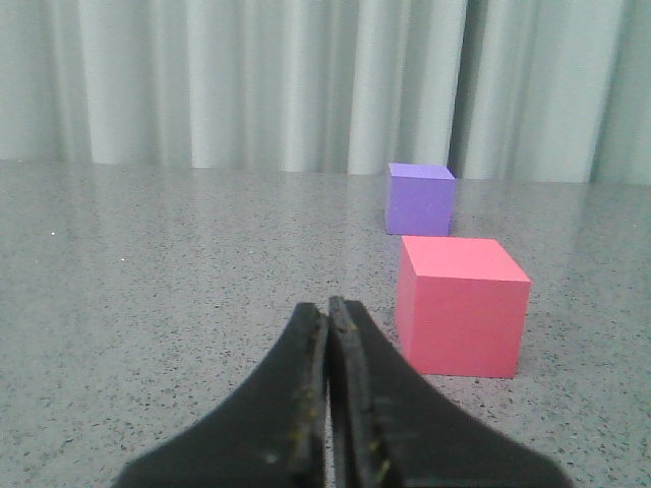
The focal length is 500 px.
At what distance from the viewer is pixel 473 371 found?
28.2 centimetres

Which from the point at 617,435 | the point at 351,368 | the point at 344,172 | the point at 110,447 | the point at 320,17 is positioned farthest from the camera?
the point at 344,172

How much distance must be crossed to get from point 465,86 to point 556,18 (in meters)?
0.149

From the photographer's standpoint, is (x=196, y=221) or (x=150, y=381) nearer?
(x=150, y=381)

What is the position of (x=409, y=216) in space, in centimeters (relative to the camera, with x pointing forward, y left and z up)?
(49.2, -8.2, 0.5)

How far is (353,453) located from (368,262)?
1.159ft

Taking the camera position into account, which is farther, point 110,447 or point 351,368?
point 110,447

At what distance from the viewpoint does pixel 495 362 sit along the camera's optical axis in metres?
0.279

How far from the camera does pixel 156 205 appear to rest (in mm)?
559

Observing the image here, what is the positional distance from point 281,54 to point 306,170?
0.549 ft

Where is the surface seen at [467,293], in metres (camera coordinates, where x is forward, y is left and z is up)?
(0.266, -0.075, -0.038)

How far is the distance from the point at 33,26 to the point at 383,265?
23.99 inches

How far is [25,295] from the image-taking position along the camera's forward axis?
13.89 inches

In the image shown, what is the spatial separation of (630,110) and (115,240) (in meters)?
0.728

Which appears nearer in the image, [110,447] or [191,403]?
[110,447]

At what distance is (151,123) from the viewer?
743 millimetres

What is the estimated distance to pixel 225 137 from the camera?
73.6cm

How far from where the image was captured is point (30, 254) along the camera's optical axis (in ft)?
1.376

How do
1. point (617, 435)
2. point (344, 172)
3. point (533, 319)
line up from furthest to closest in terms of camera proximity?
point (344, 172), point (533, 319), point (617, 435)

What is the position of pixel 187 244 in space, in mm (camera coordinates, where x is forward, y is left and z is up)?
(455, 126, -21)

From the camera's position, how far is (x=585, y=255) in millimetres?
467

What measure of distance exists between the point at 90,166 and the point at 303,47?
34.8 cm

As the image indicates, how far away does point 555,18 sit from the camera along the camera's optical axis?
2.282ft
